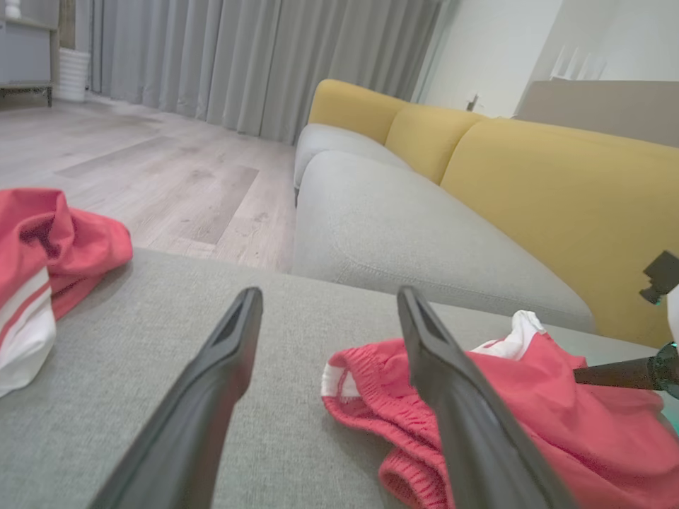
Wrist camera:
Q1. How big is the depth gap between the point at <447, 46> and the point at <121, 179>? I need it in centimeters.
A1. 142

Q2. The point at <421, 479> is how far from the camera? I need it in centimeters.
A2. 17

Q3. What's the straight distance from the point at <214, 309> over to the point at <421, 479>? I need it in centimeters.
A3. 20

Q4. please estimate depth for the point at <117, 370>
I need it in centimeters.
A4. 20

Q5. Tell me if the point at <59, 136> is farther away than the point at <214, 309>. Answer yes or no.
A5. Yes.

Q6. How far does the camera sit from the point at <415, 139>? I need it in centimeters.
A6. 210

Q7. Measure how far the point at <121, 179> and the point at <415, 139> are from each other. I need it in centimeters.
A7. 158

